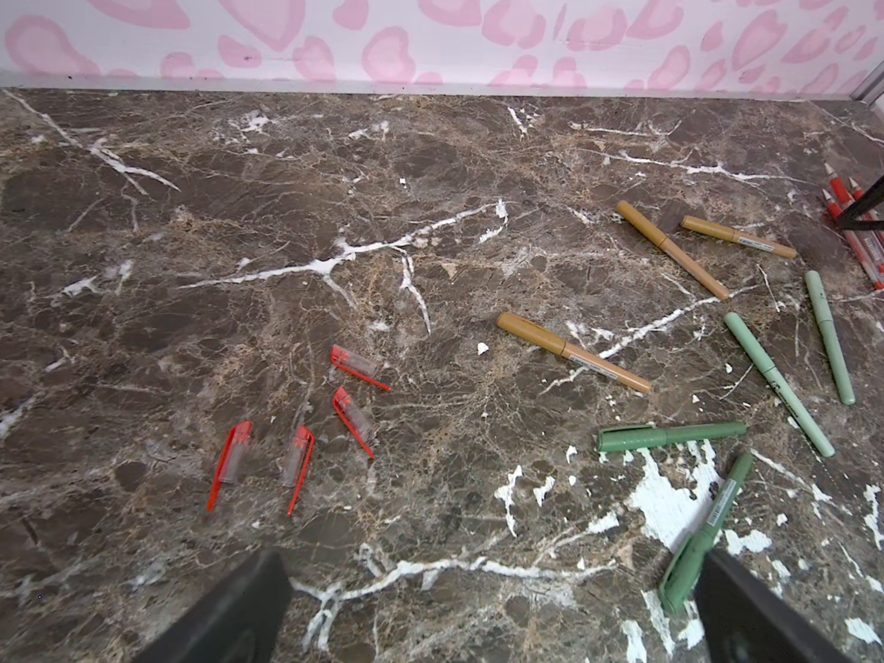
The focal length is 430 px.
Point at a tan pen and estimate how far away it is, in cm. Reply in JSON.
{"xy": [626, 208], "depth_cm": 44.7}
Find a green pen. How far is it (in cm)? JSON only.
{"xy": [737, 327], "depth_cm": 40.8}
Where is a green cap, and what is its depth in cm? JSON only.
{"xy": [630, 437], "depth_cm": 33.3}
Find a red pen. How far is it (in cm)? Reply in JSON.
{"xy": [849, 235], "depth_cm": 52.2}
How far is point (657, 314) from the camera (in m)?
0.41
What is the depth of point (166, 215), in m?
0.34
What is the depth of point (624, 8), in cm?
50.1
